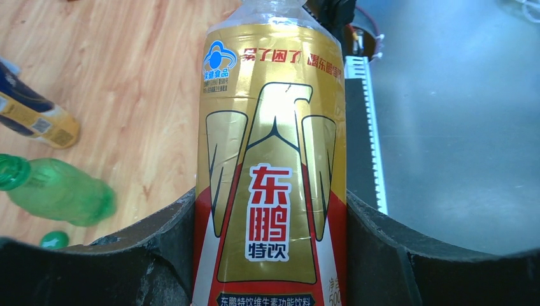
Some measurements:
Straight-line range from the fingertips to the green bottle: 25cm.
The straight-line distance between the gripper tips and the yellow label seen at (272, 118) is 6cm.
